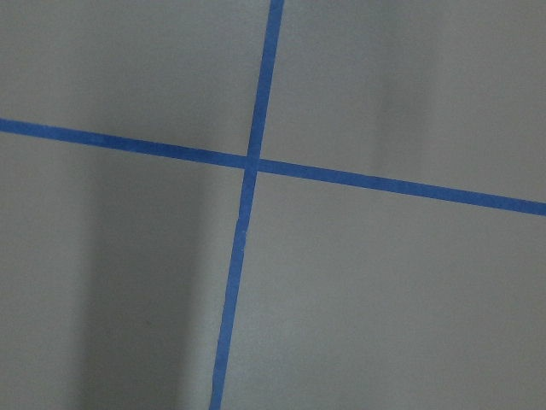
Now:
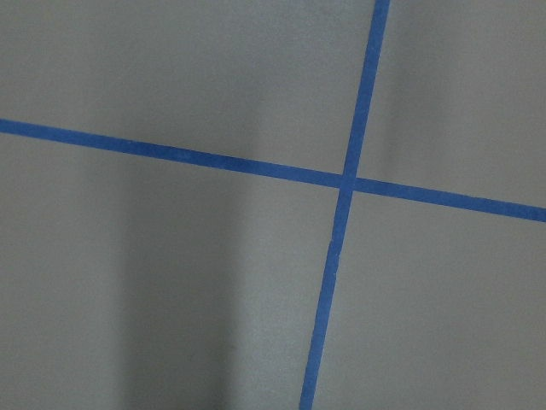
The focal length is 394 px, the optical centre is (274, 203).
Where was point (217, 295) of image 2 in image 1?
[132, 272]
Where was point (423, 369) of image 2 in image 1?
[328, 339]
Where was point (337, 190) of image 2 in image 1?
[242, 170]
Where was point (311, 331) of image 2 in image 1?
[222, 305]
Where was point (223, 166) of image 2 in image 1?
[135, 149]
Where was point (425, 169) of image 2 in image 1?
[322, 151]
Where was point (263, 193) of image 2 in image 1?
[173, 174]
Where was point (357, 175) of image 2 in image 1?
[261, 156]
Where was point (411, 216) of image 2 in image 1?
[311, 194]
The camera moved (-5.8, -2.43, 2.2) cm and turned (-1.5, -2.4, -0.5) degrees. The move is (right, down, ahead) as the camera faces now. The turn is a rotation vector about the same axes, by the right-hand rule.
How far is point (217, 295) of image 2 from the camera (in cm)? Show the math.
Same point in image 1: (132, 272)
Lens distortion: small
With the camera's turn undone = (132, 272) rotated by (1.5, 2.4, 0.5) degrees = (150, 259)
Disparity in x = 150 - 217 = -67 px
Pixels from centre = 150 - 274 = -124 px
Depth = (focal length * move right - pixels from centre * move ahead) / disparity = (394 * (-5.8) - (-124) * 2.2) / (-67) = (-2285.2 - (-272.8)) / (-67) = -2012.4 / (-67) = 30.0 cm
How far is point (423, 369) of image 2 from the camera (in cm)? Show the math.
Same point in image 1: (328, 339)
Lens distortion: small
With the camera's turn undone = (328, 339) rotated by (1.5, 2.4, 0.5) degrees = (343, 329)
Disparity in x = 343 - 423 = -80 px
Pixels from centre = 343 - 274 = 69 px
Depth = (focal length * move right - pixels from centre * move ahead) / disparity = (394 * (-5.8) - 69 * 2.2) / (-80) = (-2285.2 - 151.8) / (-80) = -2437 / (-80) = 30.5 cm
